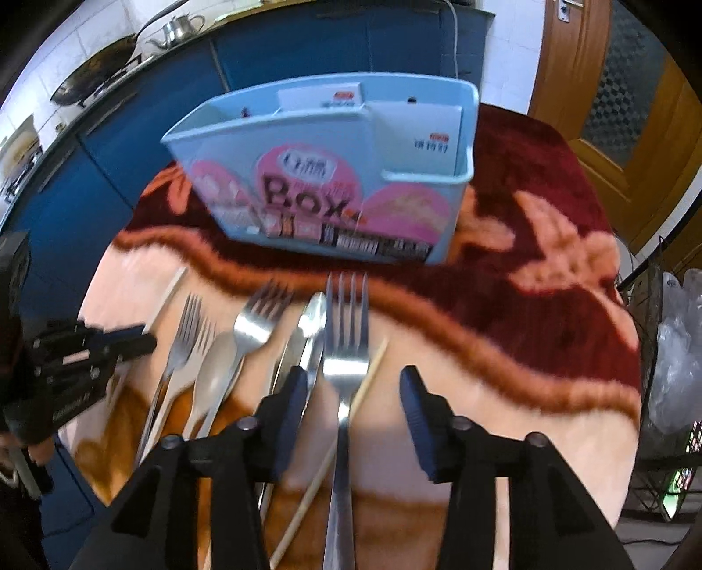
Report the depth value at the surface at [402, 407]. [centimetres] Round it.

The distance between the lens and the surface at [402, 407] is 14 centimetres.

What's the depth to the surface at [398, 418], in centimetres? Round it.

Seen from the camera, the surface at [398, 418] lies at a depth of 14 centimetres.

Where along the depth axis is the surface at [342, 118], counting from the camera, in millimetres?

The depth of the surface at [342, 118] is 92 millimetres.

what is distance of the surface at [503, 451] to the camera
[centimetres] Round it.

Relative to the camera, the surface at [503, 451] sits at a depth of 7 centimetres.

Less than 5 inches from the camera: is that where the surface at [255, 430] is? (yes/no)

Yes.

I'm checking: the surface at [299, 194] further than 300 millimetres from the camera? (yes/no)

No.

